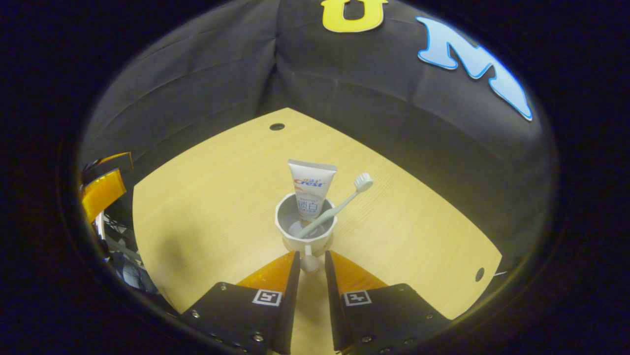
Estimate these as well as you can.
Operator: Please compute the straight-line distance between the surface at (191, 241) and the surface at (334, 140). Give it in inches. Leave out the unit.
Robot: 16.0
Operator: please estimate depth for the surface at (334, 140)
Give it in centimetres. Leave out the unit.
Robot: 39.1
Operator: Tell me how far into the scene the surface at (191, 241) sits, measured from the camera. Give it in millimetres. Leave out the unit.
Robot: 208
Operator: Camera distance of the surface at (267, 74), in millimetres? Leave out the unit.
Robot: 544
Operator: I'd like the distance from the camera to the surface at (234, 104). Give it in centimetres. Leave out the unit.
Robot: 58.9
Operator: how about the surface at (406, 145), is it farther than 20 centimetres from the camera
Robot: yep
